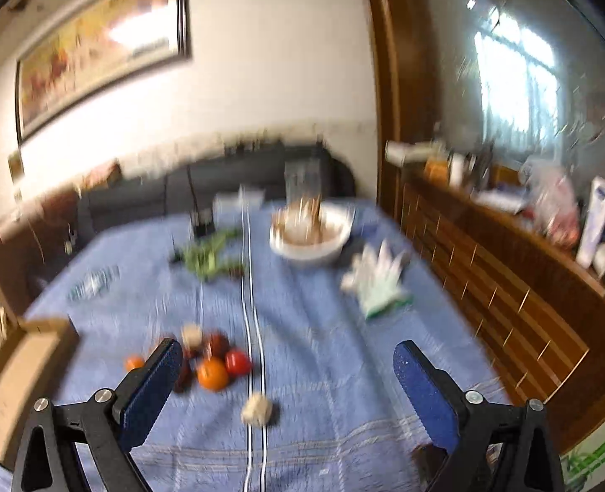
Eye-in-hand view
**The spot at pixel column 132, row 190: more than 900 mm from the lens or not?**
yep

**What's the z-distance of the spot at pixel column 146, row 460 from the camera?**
Depth: 151 mm.

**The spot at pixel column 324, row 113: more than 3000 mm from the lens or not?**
nope

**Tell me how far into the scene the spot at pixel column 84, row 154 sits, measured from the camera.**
Maybe 1324 mm.

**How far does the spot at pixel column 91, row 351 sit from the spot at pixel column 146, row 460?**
Estimated: 221 mm.

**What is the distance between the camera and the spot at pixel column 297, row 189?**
It's 560 mm away.

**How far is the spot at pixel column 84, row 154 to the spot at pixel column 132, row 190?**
Roughly 710 mm.

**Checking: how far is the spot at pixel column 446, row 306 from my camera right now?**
336 mm, roughly.

